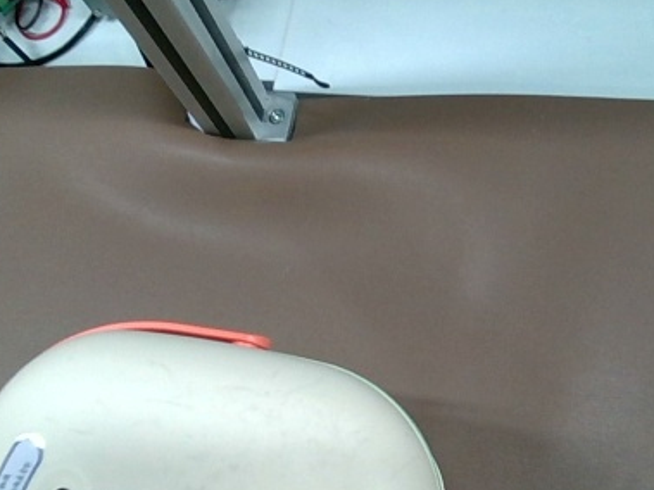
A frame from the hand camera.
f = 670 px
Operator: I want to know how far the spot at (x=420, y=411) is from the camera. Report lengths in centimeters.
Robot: Roughly 39.8 cm.
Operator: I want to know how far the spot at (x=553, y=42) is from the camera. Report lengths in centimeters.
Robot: Roughly 46.7 cm.
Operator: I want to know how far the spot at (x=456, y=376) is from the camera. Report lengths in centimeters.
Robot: Roughly 40.0 cm.
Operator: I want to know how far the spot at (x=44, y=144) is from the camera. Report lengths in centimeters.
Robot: Roughly 52.2 cm.
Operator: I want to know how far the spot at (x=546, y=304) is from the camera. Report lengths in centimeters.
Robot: Roughly 40.4 cm.
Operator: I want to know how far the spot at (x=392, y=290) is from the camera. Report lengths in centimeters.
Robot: Roughly 42.7 cm.
